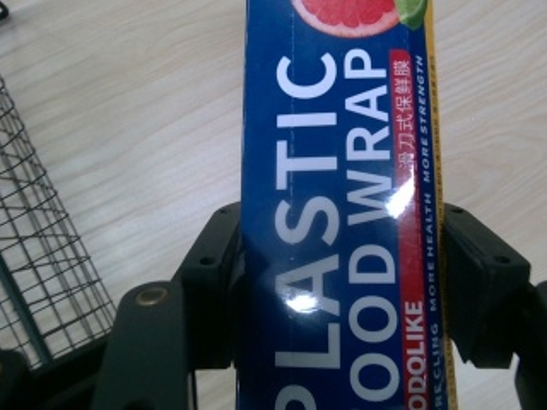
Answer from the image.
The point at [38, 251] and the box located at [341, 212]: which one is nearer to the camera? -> the box located at [341, 212]
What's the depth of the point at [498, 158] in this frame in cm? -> ~25.5 cm
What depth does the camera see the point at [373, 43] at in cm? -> ~8.5 cm
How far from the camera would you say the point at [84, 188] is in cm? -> ~24.9 cm
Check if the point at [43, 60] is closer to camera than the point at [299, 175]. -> no
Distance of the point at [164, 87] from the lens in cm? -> ~25.1 cm
